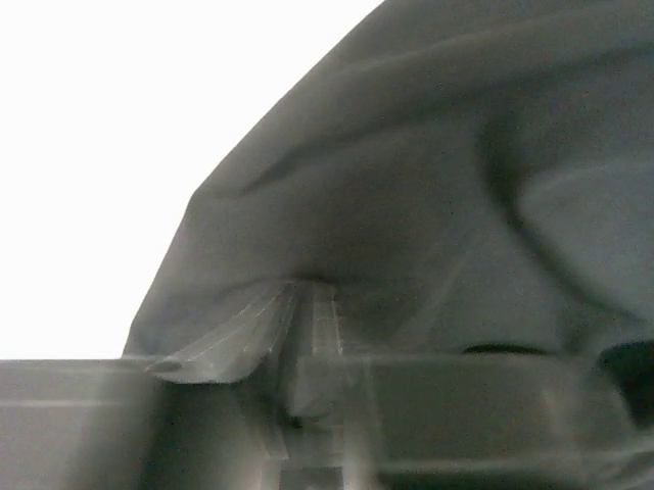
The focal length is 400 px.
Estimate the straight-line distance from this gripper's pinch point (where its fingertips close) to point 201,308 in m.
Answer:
0.04

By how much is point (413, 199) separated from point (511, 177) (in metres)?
0.03

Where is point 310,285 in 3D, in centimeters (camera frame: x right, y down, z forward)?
(-0.3, 1.3, 14.4)

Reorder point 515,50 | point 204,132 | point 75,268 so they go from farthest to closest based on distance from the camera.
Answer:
point 75,268 → point 204,132 → point 515,50

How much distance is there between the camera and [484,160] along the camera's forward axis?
0.12 metres

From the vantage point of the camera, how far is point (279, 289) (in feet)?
0.45

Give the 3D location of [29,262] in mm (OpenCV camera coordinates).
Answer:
(-134, 6, 183)

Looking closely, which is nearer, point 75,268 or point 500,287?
point 500,287

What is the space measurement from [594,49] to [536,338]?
101mm

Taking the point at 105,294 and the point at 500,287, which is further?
the point at 105,294

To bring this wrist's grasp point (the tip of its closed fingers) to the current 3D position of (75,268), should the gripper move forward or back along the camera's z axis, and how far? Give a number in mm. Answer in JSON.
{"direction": "forward", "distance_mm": 31}

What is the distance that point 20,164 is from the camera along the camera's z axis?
153 mm

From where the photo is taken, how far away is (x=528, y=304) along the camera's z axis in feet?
0.48

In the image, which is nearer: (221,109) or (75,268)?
(221,109)

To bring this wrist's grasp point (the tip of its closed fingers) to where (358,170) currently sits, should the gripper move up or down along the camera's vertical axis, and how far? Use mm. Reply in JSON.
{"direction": "up", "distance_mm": 42}

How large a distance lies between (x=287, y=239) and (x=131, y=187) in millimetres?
63

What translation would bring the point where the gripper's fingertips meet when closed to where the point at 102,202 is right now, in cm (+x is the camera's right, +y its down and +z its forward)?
(-8.0, -3.5, 0.7)

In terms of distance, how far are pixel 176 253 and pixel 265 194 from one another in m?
0.05

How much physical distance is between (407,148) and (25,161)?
143mm

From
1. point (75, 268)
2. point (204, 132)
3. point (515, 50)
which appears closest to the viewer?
point (515, 50)

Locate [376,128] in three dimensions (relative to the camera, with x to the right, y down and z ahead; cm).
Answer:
(1.7, -3.6, 12.0)

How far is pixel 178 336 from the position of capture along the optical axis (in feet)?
0.56

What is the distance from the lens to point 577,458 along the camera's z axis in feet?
0.10

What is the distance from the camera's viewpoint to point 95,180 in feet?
0.50

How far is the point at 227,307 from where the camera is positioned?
16.0 centimetres

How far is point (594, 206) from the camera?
0.402 feet

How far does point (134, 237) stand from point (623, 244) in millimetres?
178
